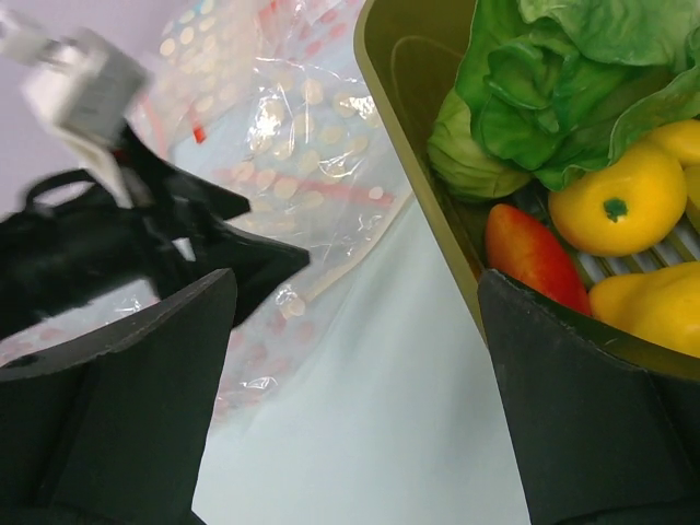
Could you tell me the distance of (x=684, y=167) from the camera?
0.274m

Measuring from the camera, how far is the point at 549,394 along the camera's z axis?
98mm

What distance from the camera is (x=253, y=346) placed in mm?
446

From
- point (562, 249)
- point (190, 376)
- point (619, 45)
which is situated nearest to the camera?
point (190, 376)

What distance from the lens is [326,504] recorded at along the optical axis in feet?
1.131

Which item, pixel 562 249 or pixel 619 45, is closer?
pixel 619 45

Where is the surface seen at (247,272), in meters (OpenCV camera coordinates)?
(-0.069, 0.019, 0.259)

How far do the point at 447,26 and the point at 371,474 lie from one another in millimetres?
369

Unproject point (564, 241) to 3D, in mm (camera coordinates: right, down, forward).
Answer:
(151, 1, 310)

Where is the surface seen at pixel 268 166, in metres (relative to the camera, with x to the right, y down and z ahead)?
(-0.117, -0.095, 0.543)

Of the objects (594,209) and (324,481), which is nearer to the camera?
(594,209)

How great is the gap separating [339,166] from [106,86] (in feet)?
1.042

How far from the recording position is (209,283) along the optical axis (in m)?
0.124

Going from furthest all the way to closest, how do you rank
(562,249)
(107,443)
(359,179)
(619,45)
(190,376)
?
1. (359,179)
2. (562,249)
3. (619,45)
4. (190,376)
5. (107,443)

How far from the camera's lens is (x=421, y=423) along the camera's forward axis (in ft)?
1.142

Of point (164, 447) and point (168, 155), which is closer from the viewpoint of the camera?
point (164, 447)

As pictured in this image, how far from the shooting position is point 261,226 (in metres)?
0.524

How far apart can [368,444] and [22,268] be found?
0.283 metres

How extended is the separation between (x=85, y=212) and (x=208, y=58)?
0.488m

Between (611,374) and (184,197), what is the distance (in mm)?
235

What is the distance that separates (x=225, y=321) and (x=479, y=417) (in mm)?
268

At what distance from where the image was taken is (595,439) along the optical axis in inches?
3.13

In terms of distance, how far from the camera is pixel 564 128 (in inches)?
8.38
